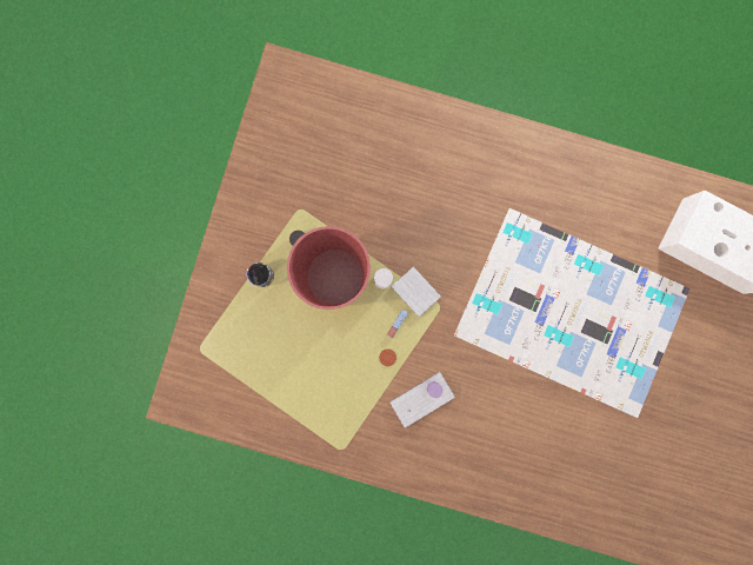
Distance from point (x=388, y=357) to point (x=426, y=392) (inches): 2.9
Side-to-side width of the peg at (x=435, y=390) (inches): 0.8
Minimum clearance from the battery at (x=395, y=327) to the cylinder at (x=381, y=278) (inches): 1.5
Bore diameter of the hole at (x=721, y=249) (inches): 0.8
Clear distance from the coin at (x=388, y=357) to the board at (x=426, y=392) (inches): 1.7
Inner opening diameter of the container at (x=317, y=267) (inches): 3.8
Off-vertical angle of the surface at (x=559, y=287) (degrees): 90
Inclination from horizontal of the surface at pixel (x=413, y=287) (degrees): 0
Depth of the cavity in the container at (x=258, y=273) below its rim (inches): 1.4
